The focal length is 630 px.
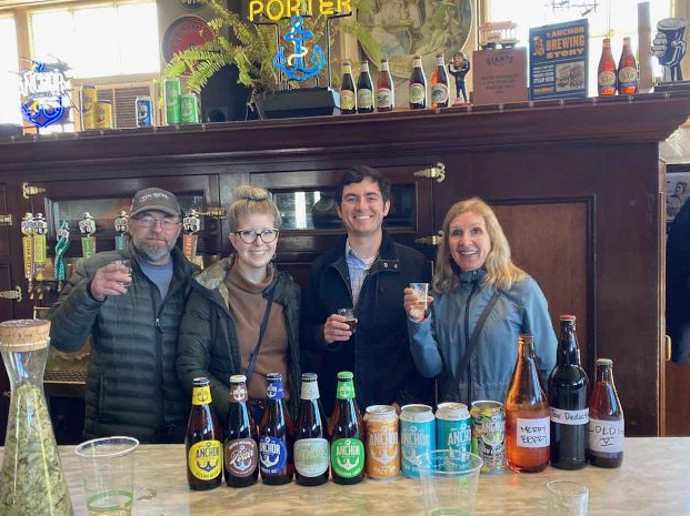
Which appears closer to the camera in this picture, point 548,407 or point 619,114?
point 548,407

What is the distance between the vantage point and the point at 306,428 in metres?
1.35

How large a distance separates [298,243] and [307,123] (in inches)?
18.7

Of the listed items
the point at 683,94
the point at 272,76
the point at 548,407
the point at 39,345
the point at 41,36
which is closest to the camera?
the point at 39,345

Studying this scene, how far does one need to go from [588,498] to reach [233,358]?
3.78 feet

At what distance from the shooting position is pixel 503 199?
7.72 ft

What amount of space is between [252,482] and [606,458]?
0.76 m

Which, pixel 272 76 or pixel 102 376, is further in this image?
pixel 272 76

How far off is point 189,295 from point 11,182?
1.16 metres

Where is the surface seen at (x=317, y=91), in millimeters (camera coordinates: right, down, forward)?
(-107, -642, 2449)

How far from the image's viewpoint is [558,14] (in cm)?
456

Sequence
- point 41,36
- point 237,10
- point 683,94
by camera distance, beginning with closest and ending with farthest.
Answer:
point 683,94
point 237,10
point 41,36

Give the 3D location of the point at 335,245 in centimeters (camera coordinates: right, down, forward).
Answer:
(-4, -5, 248)

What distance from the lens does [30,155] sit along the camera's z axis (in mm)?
2621

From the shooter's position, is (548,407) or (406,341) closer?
(548,407)

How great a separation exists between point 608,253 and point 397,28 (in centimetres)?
288

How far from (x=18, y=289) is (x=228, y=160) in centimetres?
110

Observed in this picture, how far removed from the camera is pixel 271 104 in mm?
2486

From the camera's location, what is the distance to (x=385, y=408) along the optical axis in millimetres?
1345

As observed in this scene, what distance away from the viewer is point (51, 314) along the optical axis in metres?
2.14

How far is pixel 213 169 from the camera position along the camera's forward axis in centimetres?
253

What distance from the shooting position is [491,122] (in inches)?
88.9

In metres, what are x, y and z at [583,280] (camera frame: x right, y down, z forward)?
(0.88, 0.08, 2.31)
